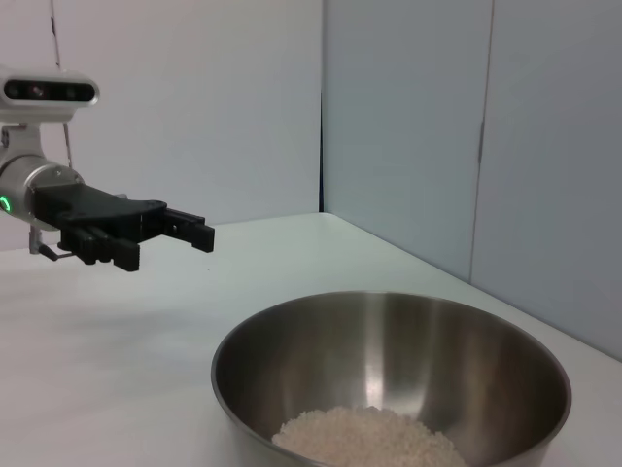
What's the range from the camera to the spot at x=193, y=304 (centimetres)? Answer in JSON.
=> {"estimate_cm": 67.9}
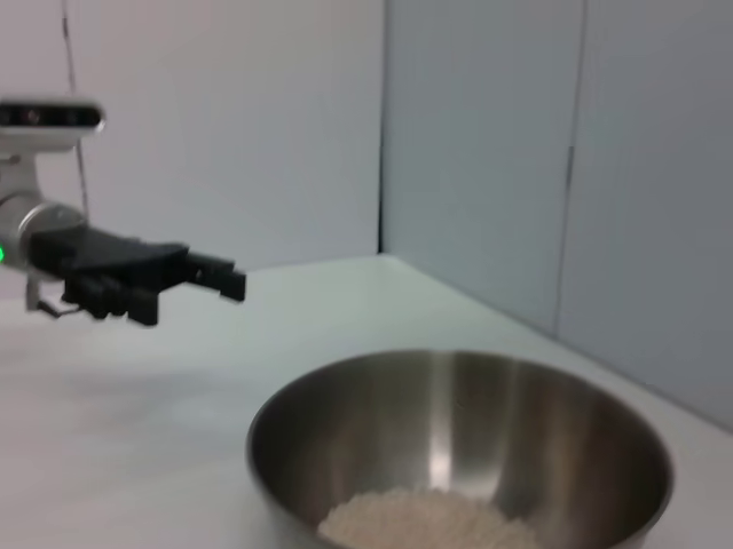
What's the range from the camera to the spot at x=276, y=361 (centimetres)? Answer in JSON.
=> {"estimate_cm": 68.1}
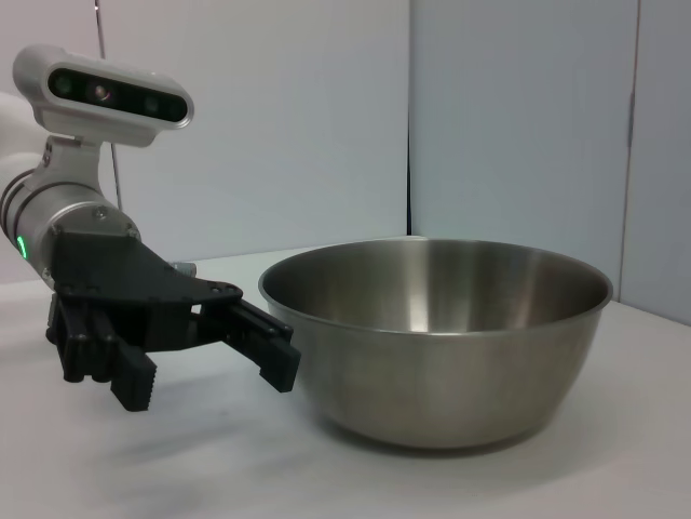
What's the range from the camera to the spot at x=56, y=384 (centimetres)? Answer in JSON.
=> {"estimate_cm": 48.8}
